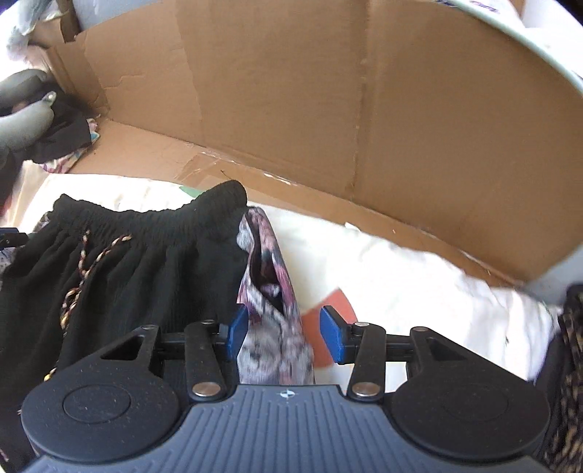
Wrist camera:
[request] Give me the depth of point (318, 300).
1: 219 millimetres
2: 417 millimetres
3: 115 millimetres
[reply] 1: 219 millimetres
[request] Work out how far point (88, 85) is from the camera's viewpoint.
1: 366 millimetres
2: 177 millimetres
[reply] 1: 366 millimetres
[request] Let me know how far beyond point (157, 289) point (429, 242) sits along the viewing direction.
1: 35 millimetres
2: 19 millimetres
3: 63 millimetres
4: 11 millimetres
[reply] 3: 63 millimetres
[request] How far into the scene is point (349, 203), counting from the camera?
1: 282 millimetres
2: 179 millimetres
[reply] 1: 282 millimetres
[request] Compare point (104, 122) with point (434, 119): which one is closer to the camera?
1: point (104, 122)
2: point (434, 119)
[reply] 2: point (434, 119)
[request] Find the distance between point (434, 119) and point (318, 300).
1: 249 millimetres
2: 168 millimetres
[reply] 2: 168 millimetres
